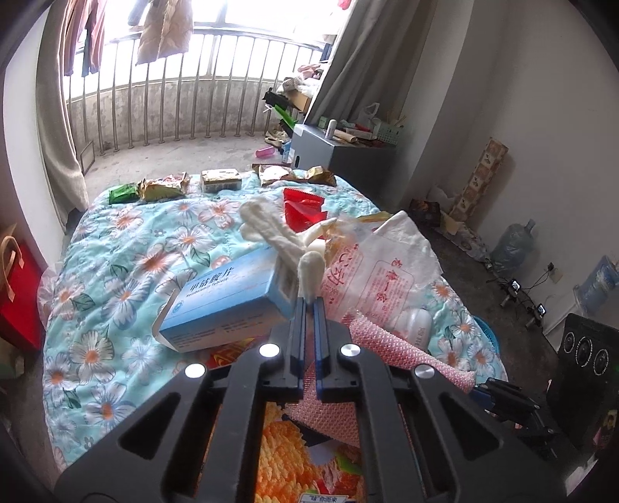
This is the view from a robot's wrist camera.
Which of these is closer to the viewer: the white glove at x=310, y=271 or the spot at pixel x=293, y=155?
The white glove at x=310, y=271

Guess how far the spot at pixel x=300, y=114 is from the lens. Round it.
Roughly 5 ft

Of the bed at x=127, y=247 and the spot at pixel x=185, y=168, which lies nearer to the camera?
The bed at x=127, y=247

